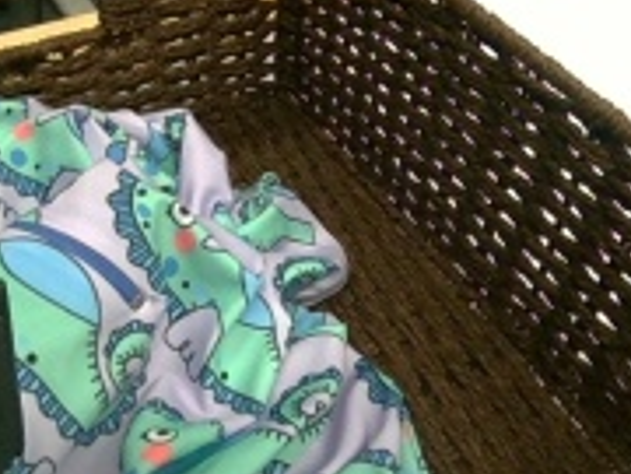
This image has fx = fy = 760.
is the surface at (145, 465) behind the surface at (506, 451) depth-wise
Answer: No.
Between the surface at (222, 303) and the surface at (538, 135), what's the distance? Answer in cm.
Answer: 11.6
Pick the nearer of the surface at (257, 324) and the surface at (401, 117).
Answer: surface at (257, 324)
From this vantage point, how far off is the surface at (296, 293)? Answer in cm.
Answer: 28.9
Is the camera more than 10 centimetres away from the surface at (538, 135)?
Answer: Yes.
